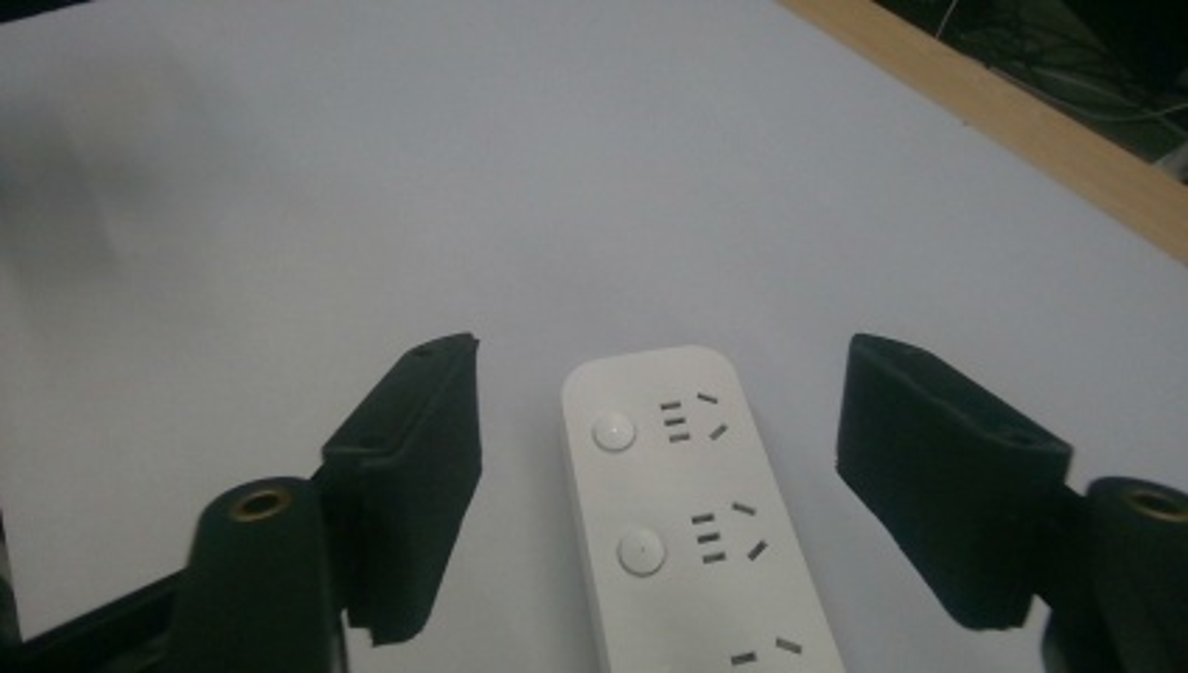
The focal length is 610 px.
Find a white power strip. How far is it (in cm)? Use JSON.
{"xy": [699, 581], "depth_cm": 18.8}
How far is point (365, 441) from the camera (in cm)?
7.1
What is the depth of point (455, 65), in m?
0.386
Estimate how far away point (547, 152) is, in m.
0.343
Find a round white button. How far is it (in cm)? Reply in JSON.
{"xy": [640, 545], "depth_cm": 19.2}
